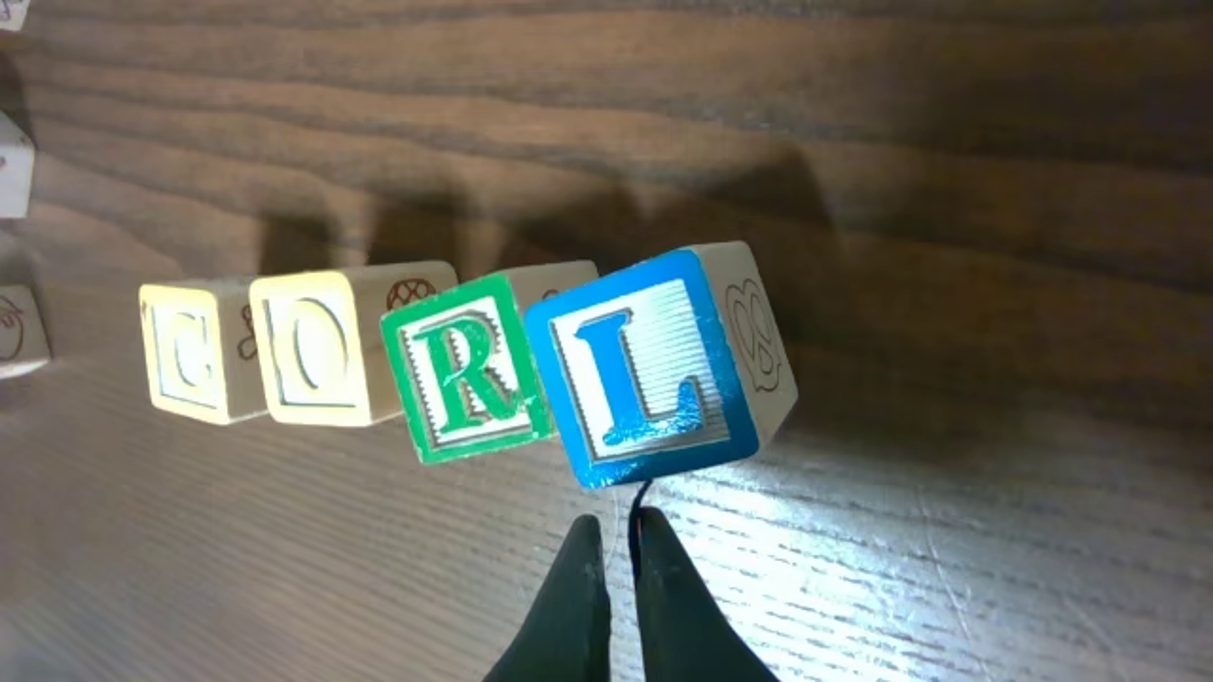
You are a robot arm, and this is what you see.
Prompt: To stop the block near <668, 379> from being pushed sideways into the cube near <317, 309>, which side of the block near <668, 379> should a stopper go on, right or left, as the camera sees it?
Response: Left.

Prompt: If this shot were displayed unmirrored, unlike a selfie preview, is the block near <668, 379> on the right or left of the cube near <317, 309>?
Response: Right.

